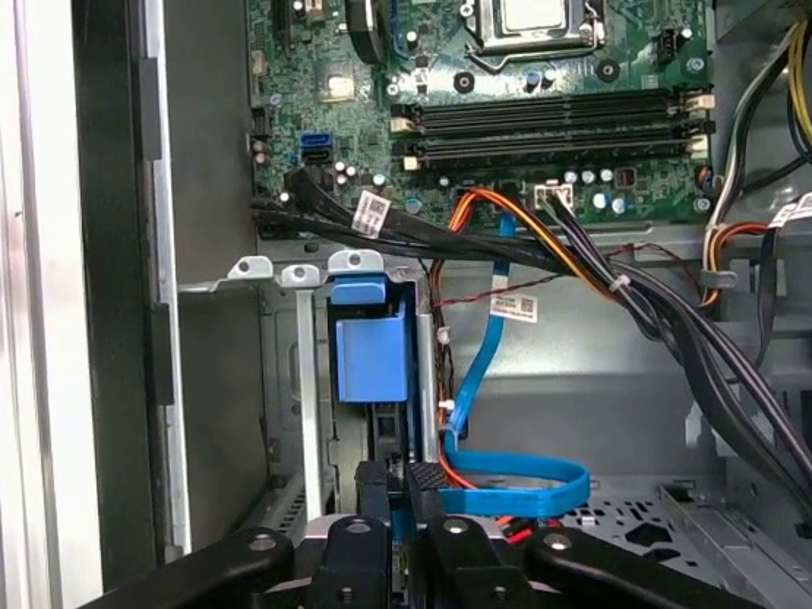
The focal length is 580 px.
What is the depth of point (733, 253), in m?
0.274
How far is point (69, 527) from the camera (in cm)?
37.4
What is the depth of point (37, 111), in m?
0.374
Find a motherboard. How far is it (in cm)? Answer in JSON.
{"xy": [442, 51], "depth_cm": 31.7}
